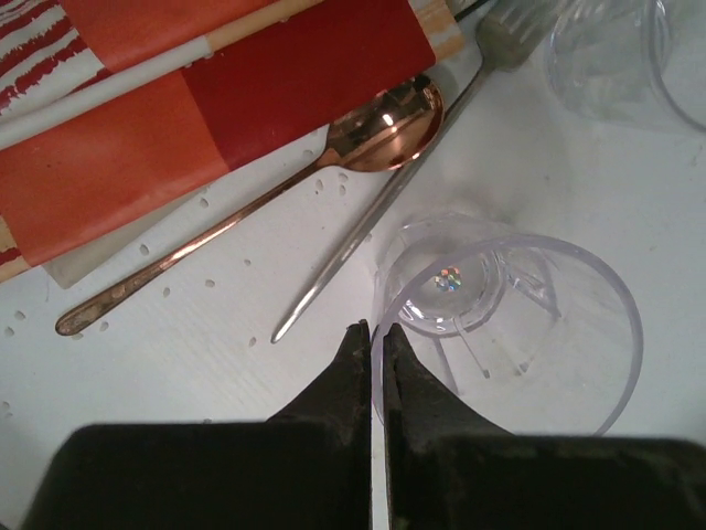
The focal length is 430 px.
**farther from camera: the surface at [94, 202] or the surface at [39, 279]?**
surface at [39, 279]

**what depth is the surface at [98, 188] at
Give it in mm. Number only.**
173

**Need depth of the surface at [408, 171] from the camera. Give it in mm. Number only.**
206

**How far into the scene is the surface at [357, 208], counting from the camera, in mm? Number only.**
210

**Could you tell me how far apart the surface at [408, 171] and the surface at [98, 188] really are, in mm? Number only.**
134

